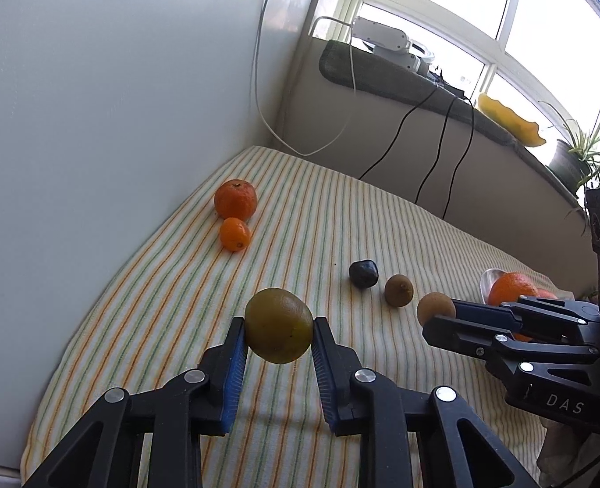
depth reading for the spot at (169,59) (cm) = 12.7
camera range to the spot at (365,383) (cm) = 7.3
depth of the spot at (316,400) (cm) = 13.8
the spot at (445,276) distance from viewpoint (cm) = 27.5
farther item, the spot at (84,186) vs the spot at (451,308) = spot at (451,308)
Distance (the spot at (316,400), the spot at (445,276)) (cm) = 21.4
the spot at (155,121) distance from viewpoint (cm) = 14.7
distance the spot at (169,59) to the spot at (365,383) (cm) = 19.8
